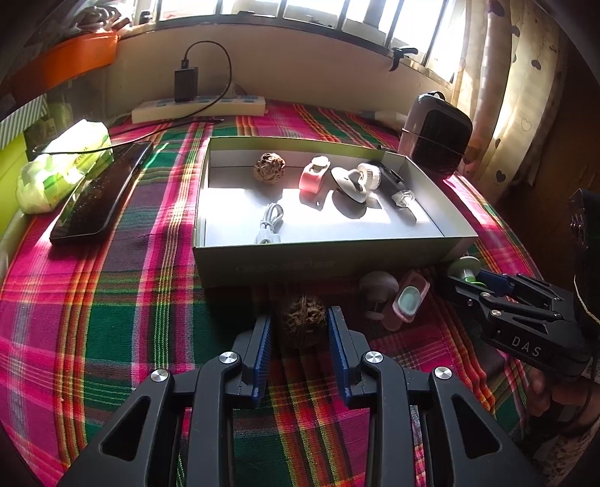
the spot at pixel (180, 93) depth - 30 centimetres.
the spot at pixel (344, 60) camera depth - 40 centimetres.
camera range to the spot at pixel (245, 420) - 9 centimetres.
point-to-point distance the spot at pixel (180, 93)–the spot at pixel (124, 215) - 30 centimetres.
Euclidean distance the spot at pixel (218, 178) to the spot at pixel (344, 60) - 47 centimetres.
